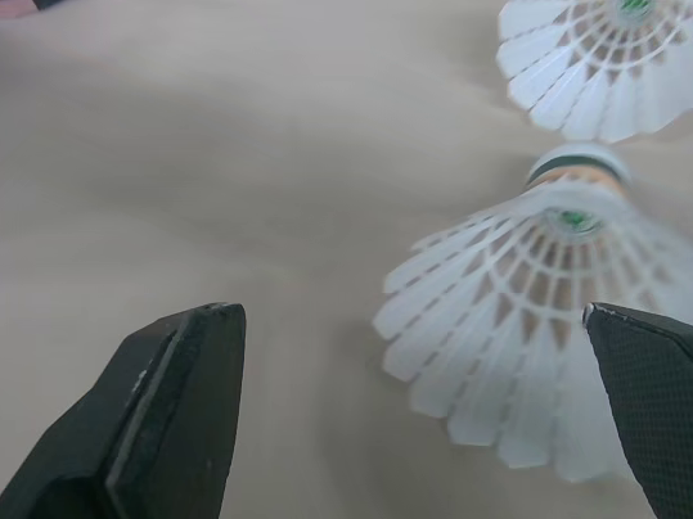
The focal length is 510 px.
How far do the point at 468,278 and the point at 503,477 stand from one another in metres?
0.051

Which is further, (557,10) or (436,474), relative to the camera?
(557,10)

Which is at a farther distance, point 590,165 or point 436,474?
point 590,165

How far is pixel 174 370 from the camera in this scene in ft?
0.222

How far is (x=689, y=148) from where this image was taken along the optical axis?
0.153 m

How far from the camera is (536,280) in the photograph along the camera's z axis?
5.15 inches

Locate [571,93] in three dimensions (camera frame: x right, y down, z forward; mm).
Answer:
(79, -58, 174)

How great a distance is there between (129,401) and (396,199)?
4.37 inches

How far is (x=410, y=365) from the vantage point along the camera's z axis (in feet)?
0.402

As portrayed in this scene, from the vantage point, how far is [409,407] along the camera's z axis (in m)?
0.118

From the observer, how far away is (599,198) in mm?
135

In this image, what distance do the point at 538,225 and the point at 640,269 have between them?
0.029 metres

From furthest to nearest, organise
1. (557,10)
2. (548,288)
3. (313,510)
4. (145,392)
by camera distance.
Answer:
(557,10) > (548,288) > (313,510) > (145,392)

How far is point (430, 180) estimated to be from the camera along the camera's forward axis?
0.532 ft

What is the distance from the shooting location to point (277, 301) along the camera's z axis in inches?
5.43

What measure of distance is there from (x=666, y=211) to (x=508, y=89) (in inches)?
2.87

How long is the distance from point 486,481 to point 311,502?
3.7 centimetres

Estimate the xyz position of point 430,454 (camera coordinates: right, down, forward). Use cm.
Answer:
(1.9, 4.3, 11.0)

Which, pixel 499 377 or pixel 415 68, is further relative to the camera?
pixel 415 68

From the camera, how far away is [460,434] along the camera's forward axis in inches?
4.34

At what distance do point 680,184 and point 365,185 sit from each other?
9.5 centimetres

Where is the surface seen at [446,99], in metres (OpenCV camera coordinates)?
(0.037, -0.060, 0.189)

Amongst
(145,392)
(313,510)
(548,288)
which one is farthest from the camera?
(548,288)
